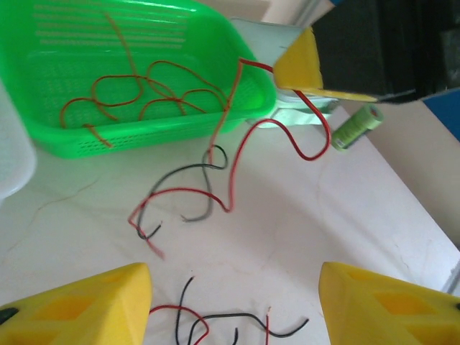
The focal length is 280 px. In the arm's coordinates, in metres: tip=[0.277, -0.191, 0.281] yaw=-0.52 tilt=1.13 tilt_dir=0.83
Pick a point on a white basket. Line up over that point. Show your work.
White basket: pixel (18, 161)
Where the gripper would land: below the image
Offset right in the image: about -0.129 m
Offset up in the image: about 0.122 m
Image right, in the arm's axes = (cos(yaw), sin(yaw)) = (cos(-0.52), sin(-0.52)) = (0.868, -0.497)
Image up, in the arm's axes = (-sin(yaw), cos(yaw)) = (0.497, 0.868)
Move = offset right * image right + offset up * image up = -0.129 * (0.868, -0.497) + 0.122 * (0.497, 0.868) = (-0.051, 0.170) m
New position = tip + move = (0.277, -0.191) + (-0.051, 0.170) = (0.226, -0.021) m
Length of the move = sqrt((-0.051)^2 + 0.170^2) = 0.177 m
Already lined up (within 0.02 m)? 0.177 >= 0.02, so no
